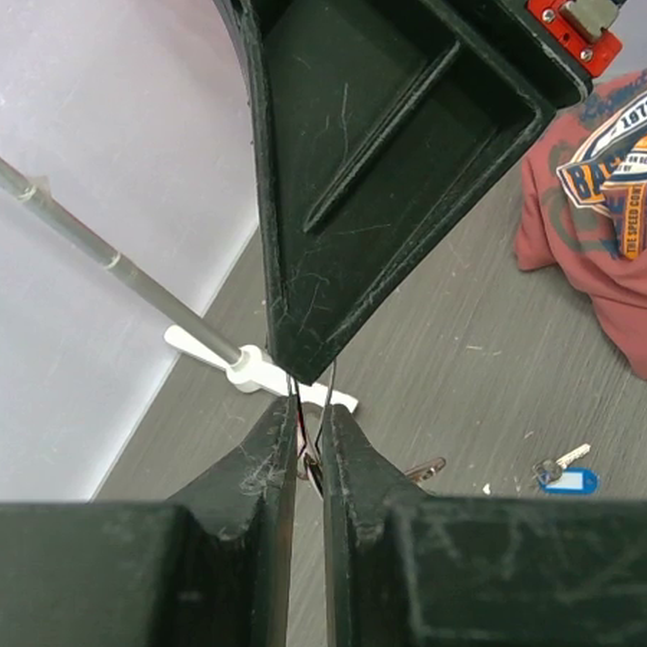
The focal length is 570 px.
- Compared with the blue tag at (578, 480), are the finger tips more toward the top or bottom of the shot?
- Top.
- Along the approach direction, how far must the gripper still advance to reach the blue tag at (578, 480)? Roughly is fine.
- 14 centimeters.
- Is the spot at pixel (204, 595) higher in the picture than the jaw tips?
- No.
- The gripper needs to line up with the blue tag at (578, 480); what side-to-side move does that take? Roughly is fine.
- Right 23 centimeters.
